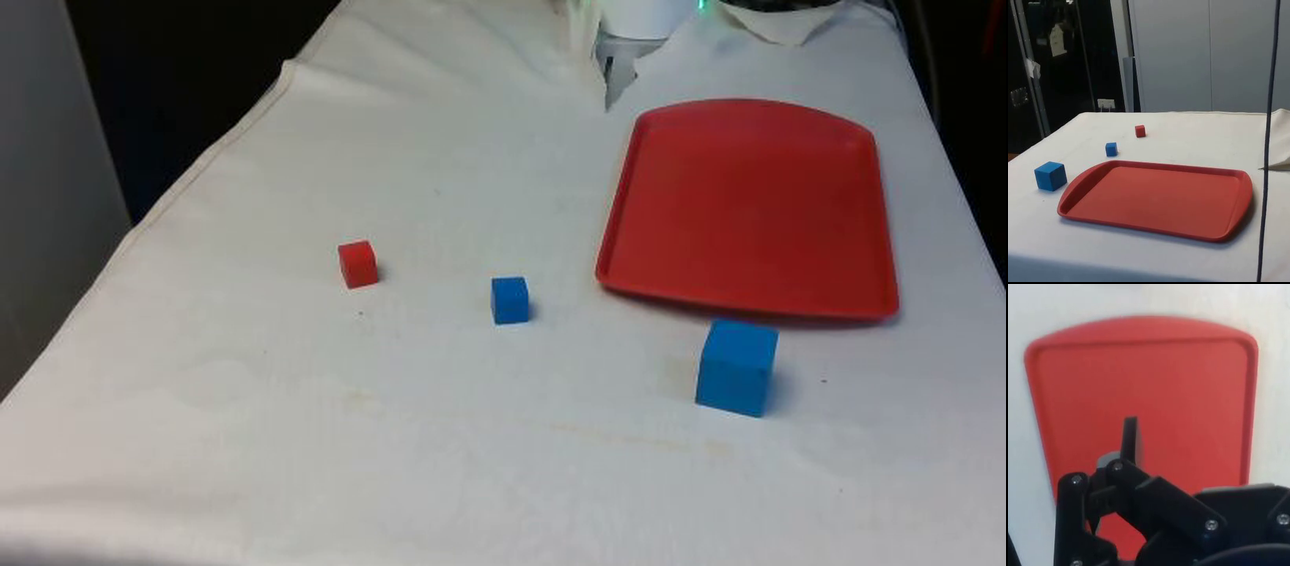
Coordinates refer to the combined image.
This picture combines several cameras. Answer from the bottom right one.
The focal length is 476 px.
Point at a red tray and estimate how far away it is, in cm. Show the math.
Location: (1139, 403)
Endpoints: (1034, 406), (1253, 403)
Size in the image = sqrt((1253 - 1034)^2 + (406 - 403)^2) = 219 px
Real size: about 25.8 cm
Distance = focal length * real size / size in the image = 476 * 25.8 / 219 = 56.1 cm
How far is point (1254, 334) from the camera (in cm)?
52.9
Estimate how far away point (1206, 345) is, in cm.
53.2
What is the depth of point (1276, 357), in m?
0.544
